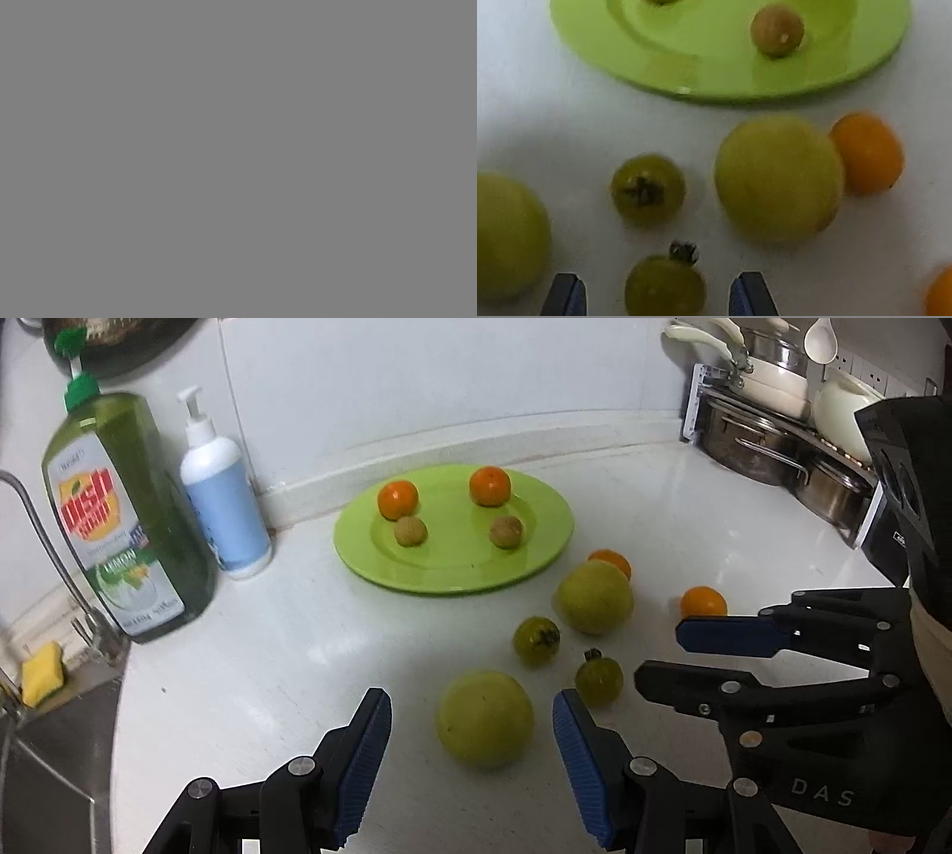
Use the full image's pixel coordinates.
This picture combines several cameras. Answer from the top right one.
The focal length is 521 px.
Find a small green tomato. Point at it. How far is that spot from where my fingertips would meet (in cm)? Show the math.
Where the fingertips would meet: pixel (660, 290), depth ≈ 12.9 cm
Small green tomato: pixel (664, 292), depth ≈ 17.2 cm
Ahead = object depth - fingertip depth = 17.2 - 12.9 = 4.3 cm
Right of the fingertips ≈ 0.2 cm
Down from the fingertips ≈ 1.3 cm
Total distance = √(ahead² + right² + down²) = √(4.3² + 0.2² + 1.3²) = 4.5 cm
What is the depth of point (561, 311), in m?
0.101
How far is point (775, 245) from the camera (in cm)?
20.6
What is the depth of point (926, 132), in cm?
23.8
